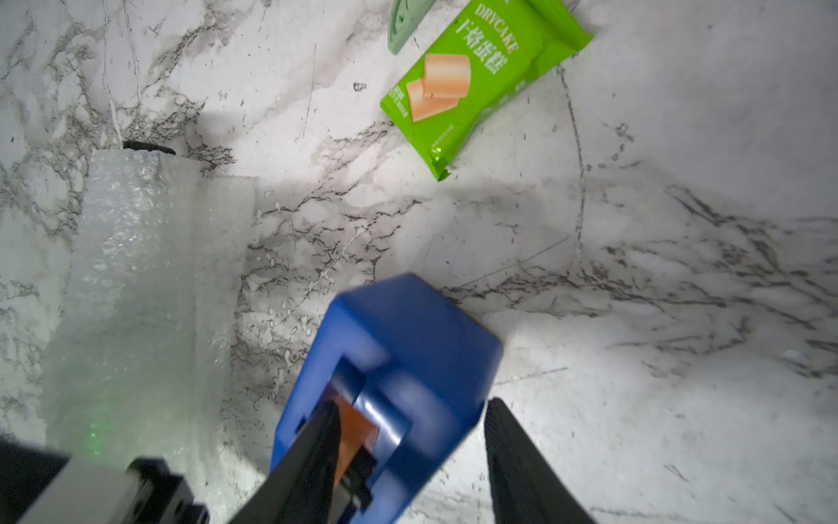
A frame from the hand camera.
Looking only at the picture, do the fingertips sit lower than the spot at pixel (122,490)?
No.
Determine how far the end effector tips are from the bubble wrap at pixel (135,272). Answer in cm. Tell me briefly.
Distance from the fingertips to the bubble wrap: 22.9 centimeters.
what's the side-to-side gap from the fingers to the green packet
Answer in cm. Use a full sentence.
Relative to the jaws, the side-to-side position of the green packet is 2.8 centimeters to the right.
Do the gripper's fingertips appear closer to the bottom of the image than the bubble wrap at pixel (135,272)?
Yes.
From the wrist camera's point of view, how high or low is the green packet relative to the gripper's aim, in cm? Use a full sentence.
The up/down move of the end effector in its own frame that lines it up with the green packet is 9.5 centimeters up.
